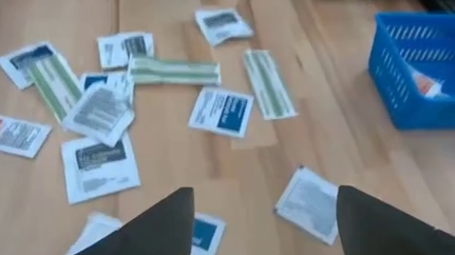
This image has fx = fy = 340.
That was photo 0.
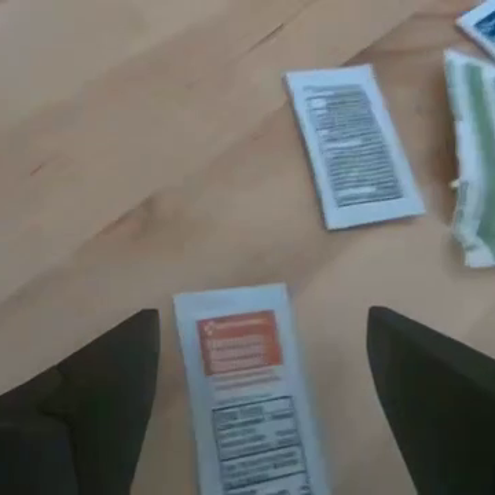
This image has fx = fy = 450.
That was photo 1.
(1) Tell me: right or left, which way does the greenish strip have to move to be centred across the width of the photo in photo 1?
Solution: left
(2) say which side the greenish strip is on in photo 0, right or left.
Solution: left
